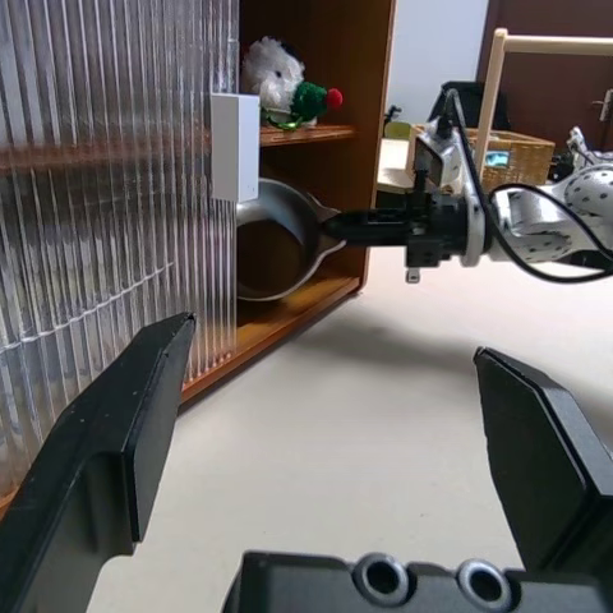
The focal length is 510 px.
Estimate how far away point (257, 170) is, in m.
0.30
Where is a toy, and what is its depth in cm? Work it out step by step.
Pixel: (294, 102)
Endpoints: (245, 57), (316, 117)
Span in pixels = sqrt((316 - 245)^2 + (117 - 57)^2) = 93 px
Actual span ≈ 6.8 cm
Depth = focal length * actual span / span in pixels = 510 * 6.8 / 93 = 37.3 cm
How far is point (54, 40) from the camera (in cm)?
19.9
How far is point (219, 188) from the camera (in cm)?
29.3
